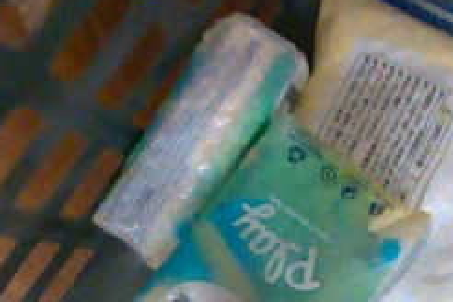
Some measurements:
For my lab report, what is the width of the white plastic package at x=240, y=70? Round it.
I'd say 3cm.
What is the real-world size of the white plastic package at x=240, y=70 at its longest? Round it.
I make the white plastic package at x=240, y=70 about 7cm.
